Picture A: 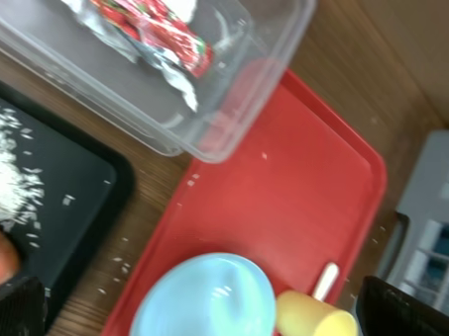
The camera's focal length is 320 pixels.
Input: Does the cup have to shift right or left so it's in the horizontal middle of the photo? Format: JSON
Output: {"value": "left"}
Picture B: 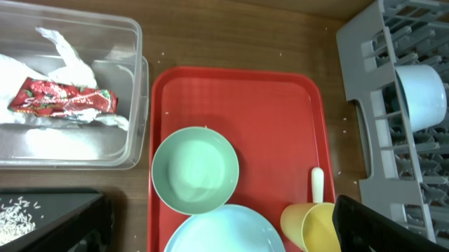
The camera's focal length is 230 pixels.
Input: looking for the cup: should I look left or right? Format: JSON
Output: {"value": "right"}
